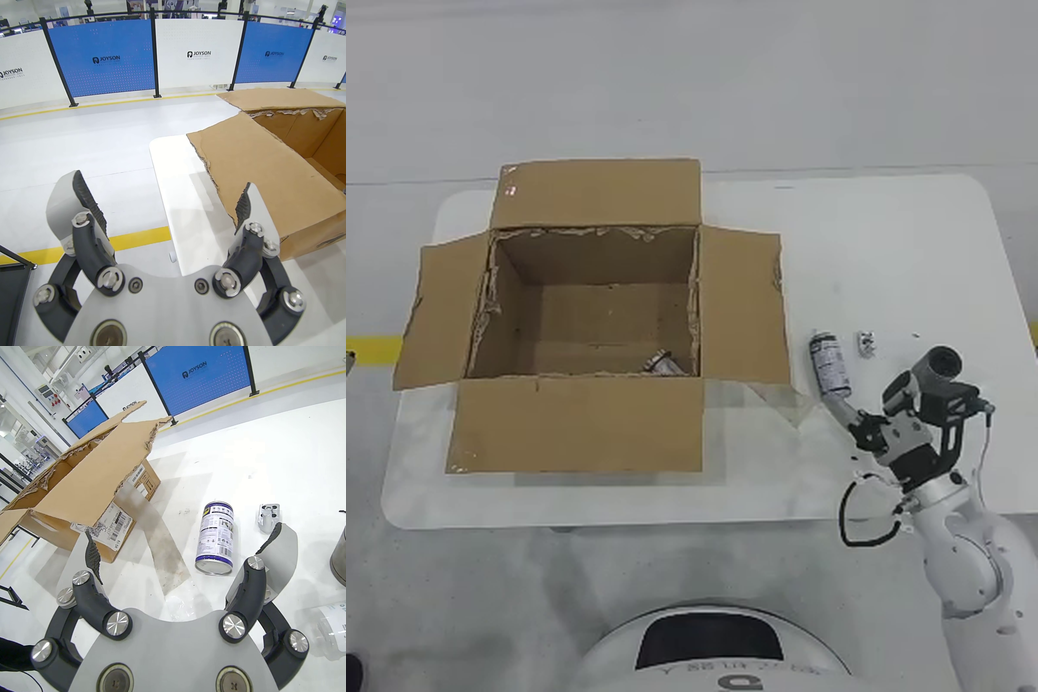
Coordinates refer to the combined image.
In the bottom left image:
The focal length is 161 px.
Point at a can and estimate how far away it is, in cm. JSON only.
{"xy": [217, 537], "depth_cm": 19.7}
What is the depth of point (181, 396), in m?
2.621
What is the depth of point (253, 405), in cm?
202.0
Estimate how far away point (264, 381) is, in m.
2.100
